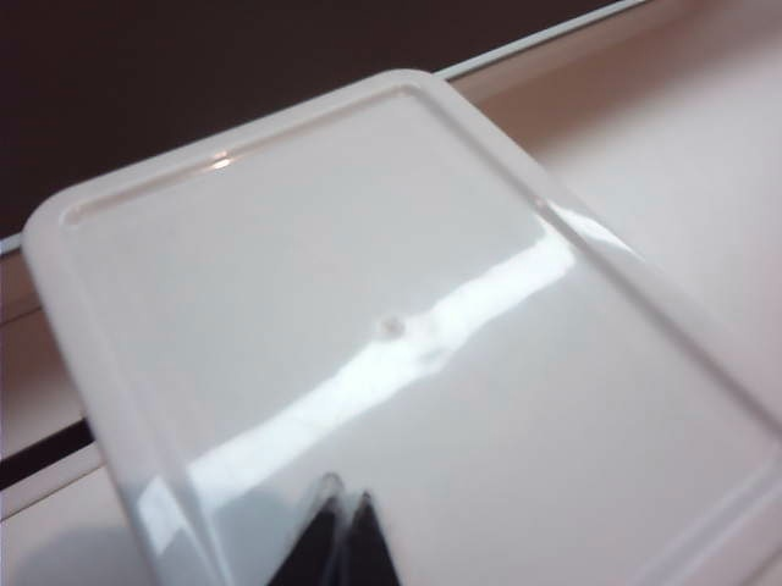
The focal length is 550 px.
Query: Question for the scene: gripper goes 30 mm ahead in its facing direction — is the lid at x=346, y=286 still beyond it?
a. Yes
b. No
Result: a
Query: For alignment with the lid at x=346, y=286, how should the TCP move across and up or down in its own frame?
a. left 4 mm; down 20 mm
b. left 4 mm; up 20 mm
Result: b
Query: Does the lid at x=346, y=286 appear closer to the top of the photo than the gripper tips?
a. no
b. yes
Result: b
